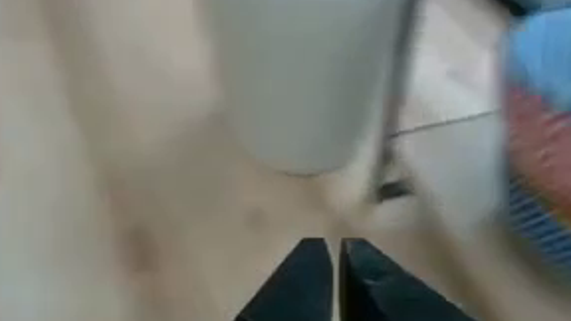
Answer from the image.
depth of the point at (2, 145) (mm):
413
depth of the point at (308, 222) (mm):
377
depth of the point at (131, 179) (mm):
396
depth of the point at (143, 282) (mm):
342
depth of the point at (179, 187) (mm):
394
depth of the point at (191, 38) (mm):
509
